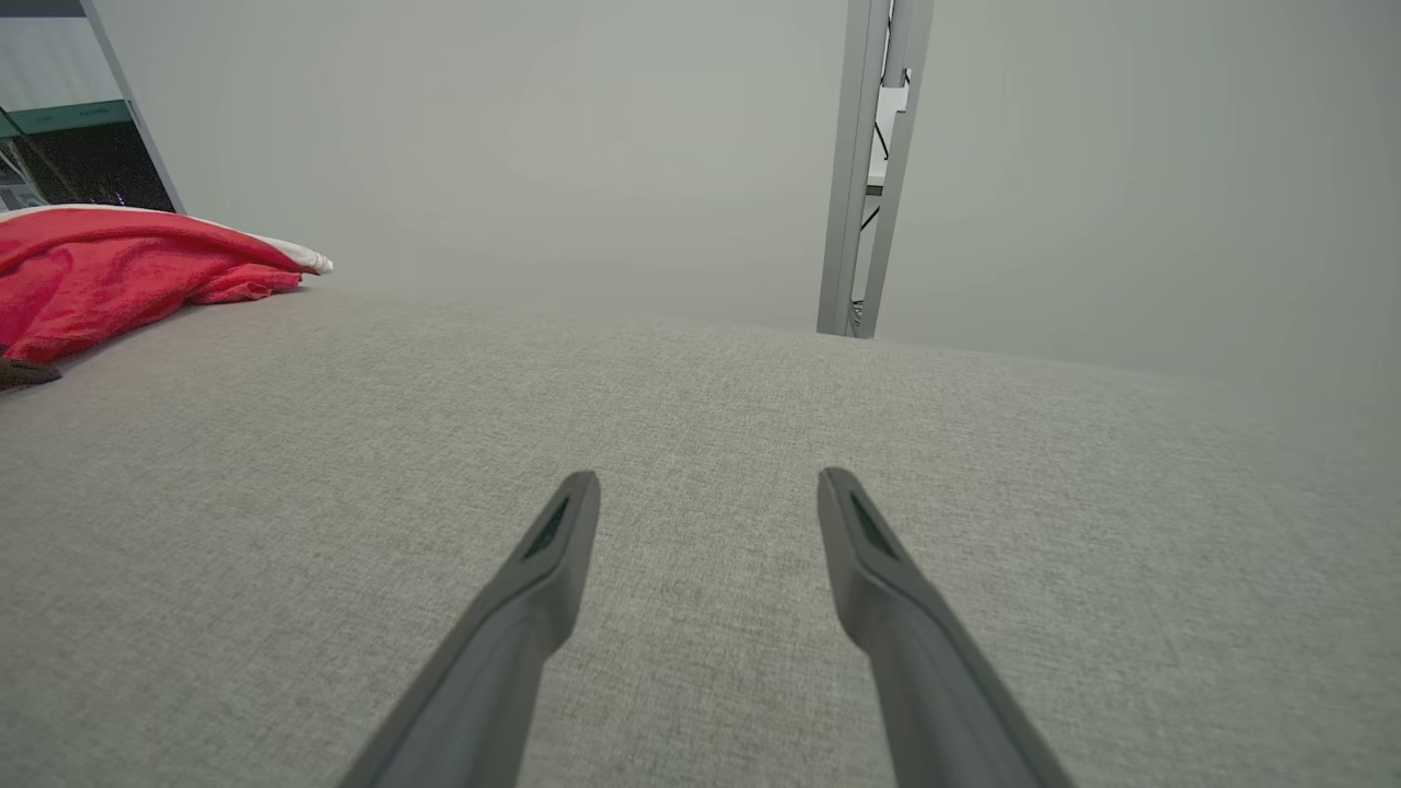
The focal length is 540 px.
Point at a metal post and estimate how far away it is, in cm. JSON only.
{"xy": [857, 164], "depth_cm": 51.4}
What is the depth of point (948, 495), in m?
0.187
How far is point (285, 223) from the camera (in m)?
0.740
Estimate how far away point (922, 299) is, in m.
0.564
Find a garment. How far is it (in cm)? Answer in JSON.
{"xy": [97, 273], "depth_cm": 32.3}
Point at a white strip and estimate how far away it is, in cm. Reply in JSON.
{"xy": [302, 261], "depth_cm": 46.8}
